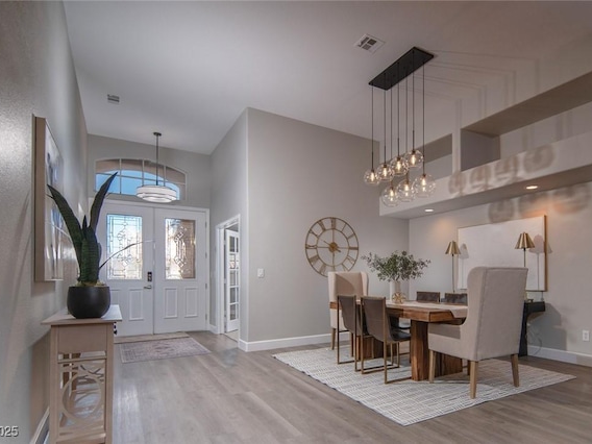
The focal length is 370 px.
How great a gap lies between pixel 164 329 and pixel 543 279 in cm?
617

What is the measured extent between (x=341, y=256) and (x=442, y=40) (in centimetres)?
350

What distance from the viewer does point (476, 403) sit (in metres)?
3.12

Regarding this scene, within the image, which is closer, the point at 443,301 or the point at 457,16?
the point at 457,16

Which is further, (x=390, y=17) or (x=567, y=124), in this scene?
(x=567, y=124)

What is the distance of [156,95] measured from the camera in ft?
16.8

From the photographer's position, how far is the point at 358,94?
5.11 metres

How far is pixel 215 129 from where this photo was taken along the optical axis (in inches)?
251

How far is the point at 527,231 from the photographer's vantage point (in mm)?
4980

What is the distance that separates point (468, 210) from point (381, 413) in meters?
3.95

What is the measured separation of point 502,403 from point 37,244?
3760 mm

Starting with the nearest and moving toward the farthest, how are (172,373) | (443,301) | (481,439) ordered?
(481,439) → (172,373) → (443,301)

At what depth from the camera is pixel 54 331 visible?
2.23 meters

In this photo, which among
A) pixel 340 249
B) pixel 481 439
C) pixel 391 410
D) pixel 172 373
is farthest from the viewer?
pixel 340 249

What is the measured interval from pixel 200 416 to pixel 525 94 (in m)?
4.85

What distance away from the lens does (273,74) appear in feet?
15.1

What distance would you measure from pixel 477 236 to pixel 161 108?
17.0ft

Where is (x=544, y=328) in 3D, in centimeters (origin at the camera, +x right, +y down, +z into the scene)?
(320, 138, 478)

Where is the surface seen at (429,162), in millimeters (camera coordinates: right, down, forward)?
(2416, -1083, 6673)

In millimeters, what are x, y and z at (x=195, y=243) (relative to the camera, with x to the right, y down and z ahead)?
(-2020, 428, 7381)

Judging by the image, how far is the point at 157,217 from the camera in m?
7.04

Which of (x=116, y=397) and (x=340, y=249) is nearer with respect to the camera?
(x=116, y=397)

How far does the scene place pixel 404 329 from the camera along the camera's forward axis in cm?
480
